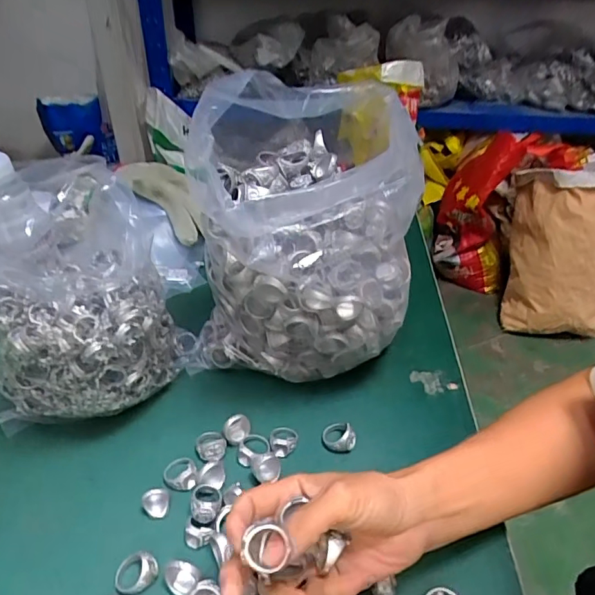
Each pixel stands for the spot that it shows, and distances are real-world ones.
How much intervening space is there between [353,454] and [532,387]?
1.26 m

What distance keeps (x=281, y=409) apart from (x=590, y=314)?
1467mm

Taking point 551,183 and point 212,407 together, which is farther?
point 551,183

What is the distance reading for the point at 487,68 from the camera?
1.73m

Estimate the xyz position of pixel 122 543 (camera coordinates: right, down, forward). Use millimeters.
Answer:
(-131, 183, 367)

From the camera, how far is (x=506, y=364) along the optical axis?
61.31 inches

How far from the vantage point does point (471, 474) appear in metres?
0.33

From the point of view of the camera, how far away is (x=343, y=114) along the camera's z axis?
1.524ft

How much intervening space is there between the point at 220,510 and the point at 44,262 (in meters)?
0.30

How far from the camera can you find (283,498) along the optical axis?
300 millimetres

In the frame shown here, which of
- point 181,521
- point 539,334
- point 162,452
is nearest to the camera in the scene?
point 181,521

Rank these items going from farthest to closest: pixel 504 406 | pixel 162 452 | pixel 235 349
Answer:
pixel 504 406
pixel 235 349
pixel 162 452

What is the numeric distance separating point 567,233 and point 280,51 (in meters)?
1.15

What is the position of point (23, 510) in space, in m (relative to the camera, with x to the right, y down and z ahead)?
(-0.215, 0.167, 0.387)

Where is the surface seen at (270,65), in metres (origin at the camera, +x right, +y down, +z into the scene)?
(-0.098, -0.848, 1.801)

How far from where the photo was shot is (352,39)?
5.174 feet

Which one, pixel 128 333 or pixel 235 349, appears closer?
pixel 128 333

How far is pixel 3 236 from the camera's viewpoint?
45.5cm

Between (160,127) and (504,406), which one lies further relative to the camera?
(160,127)

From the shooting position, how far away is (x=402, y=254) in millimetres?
451

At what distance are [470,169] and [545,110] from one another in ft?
1.12

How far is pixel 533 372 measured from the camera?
151.4 centimetres

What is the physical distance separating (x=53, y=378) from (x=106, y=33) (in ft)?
1.55
